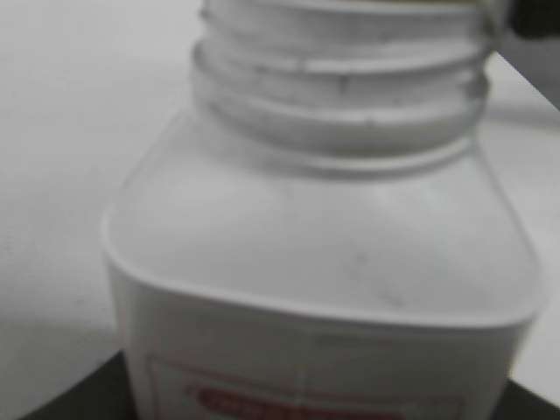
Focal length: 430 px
What is the Euclidean distance between the point at (51, 165) and the point at (16, 213)? (in cm) Round it. Return JSON.

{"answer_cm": 4}

What is the Euclidean distance between the point at (124, 192) and the point at (74, 273)? (in cm) Round it. Return JSON.

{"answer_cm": 5}

What is the Euclidean distance between the point at (41, 221) and the point at (121, 147)? (in cm) Round it. Return JSON.

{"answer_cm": 7}

what depth is the point at (51, 165) at
(in cm) Round it. Return JSON.

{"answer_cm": 22}

The point at (16, 213) is it farther from camera than the point at (121, 147)? Return JSON.

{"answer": false}

Work out how far the point at (1, 222) is from the camera's viewpoint. (in cm) Round it. Return JSON.

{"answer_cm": 18}

How far off is the point at (74, 273) from whoever took this picture? (in cm) Round it. Return JSON.

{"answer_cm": 16}

does the camera sit more than 40 cm from the point at (124, 192)
Return JSON.

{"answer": false}

